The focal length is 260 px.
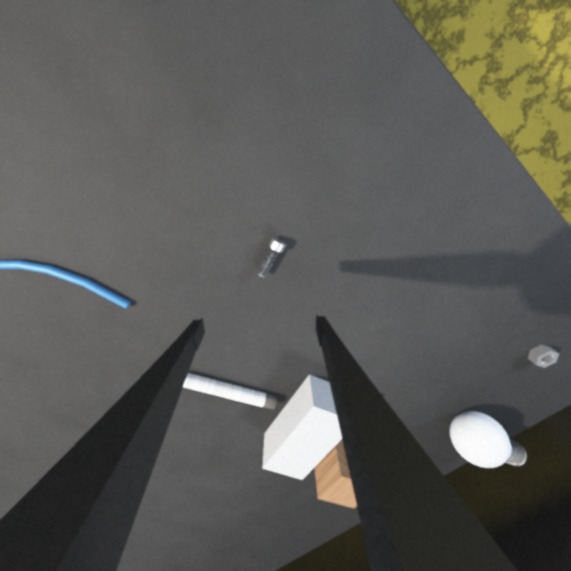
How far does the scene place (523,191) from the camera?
7.86 inches

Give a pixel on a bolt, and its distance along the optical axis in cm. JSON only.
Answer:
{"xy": [271, 255], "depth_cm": 21.0}

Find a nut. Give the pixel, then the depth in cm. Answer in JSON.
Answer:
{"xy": [542, 356], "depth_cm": 26.0}

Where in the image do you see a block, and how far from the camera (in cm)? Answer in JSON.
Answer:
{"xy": [302, 430], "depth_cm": 25.9}

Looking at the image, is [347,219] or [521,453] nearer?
[347,219]

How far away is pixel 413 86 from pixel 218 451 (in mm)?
414

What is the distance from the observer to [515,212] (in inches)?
8.14

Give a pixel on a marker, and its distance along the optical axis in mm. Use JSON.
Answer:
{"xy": [230, 391], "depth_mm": 273}

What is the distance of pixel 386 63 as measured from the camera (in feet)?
0.540

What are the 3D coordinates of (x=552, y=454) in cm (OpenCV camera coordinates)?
(38.8, 24.6, 38.2)

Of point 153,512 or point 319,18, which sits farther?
point 153,512

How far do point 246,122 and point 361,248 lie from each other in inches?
4.97

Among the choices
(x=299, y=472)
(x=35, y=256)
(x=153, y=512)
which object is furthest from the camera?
(x=153, y=512)

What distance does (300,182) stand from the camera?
0.194 meters

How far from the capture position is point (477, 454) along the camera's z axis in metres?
0.268

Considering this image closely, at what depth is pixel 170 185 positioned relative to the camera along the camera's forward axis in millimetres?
194

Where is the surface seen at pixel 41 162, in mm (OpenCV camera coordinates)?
(-173, -87, 186)

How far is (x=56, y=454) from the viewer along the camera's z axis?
0.333m

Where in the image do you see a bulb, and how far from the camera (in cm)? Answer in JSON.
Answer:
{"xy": [484, 440], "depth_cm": 26.7}

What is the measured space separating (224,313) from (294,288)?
0.227 ft

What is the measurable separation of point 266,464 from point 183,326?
6.87 inches

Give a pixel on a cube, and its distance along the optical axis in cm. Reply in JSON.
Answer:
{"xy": [334, 478], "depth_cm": 28.5}

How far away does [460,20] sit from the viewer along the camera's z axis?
0.764 m
